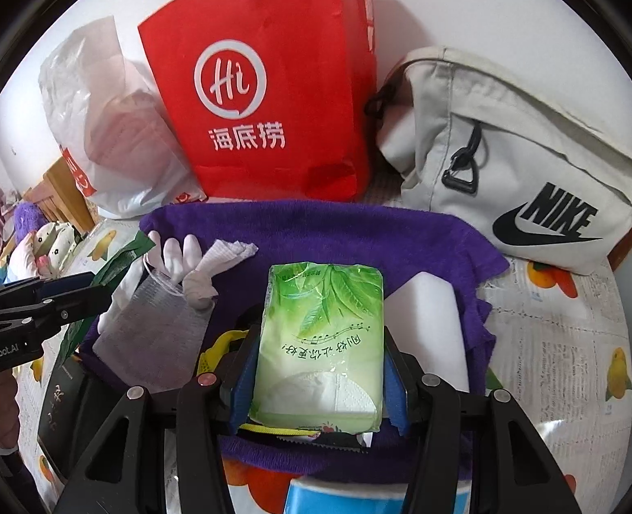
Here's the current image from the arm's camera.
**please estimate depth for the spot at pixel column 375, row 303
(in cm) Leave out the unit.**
10.5

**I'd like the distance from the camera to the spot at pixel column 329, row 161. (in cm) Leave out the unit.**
22.5

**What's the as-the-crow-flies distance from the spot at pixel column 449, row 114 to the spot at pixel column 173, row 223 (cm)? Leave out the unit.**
30.7

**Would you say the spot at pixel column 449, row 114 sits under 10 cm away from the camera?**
no

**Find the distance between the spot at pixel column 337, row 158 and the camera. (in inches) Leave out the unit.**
8.7

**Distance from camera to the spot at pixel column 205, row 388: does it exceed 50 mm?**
yes

